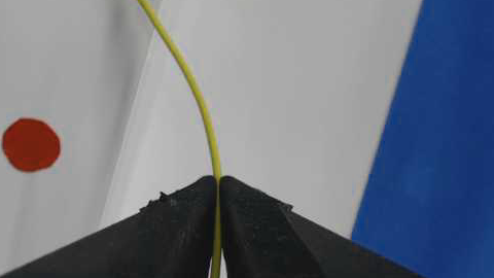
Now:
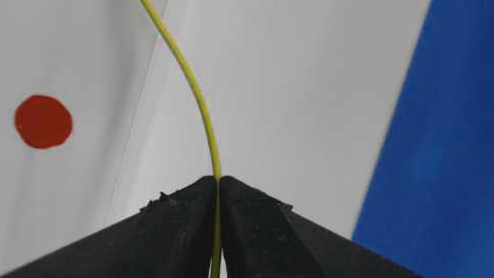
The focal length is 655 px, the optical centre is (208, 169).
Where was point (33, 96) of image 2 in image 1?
[20, 119]
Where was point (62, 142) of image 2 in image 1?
[50, 164]
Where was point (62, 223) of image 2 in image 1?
[53, 247]
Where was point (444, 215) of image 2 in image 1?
[441, 224]
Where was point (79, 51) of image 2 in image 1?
[65, 72]
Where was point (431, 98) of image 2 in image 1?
[424, 106]
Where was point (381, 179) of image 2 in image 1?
[376, 189]
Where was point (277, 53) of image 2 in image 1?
[265, 66]
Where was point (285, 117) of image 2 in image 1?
[276, 131]
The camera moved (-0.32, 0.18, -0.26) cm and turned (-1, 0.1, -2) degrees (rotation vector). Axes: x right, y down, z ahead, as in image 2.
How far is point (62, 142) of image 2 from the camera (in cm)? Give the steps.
Same point in image 1: (50, 164)
Lens distortion: small
Corrected for the turn = (50, 164) rotated by (1, -0.1, 2) degrees = (49, 147)
Disparity in x = 49 − 62 = -13 px
Pixels from centre = 49 − 208 = -159 px
Depth = (focal length × move right − pixels from centre × move ahead) ÷ disparity = (655 × (-0.32) − (-159) × (-0.26)) ÷ (-13) = (-209.6 − 41.34) ÷ (-13) = -250.94 ÷ (-13) = 19.3 cm
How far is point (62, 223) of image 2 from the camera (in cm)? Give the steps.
Same point in image 1: (53, 247)
Lens distortion: small
Corrected for the turn = (53, 247) rotated by (1, -0.1, 2) degrees = (50, 230)
Disparity in x = 50 − 62 = -12 px
Pixels from centre = 50 − 208 = -158 px
Depth = (focal length × move right − pixels from centre × move ahead) ÷ disparity = (655 × (-0.32) − (-158) × (-0.26)) ÷ (-12) = (-209.6 − 41.08) ÷ (-12) = -250.68 ÷ (-12) = 20.9 cm
